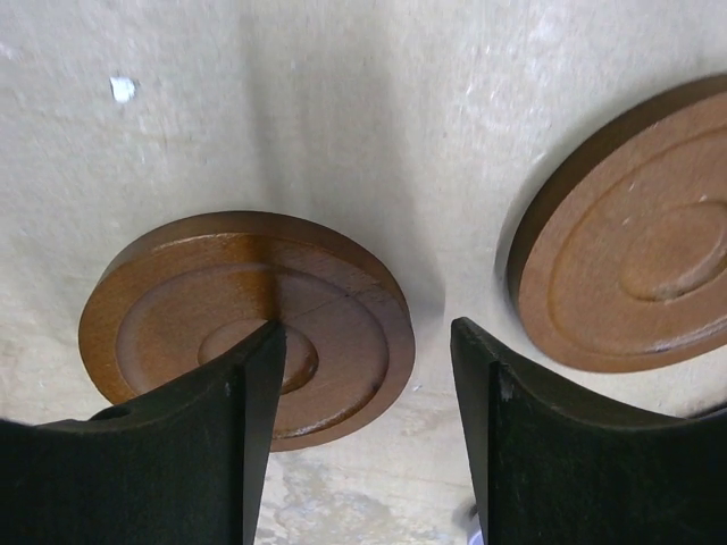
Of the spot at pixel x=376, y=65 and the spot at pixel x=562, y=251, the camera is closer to the spot at pixel x=376, y=65.
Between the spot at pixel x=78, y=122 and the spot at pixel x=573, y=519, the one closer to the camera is the spot at pixel x=573, y=519.
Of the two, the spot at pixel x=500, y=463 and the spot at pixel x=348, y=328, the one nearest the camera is the spot at pixel x=500, y=463.
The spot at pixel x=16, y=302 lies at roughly 5 inches from the camera.
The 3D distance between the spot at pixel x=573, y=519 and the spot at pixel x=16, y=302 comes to 6 inches.
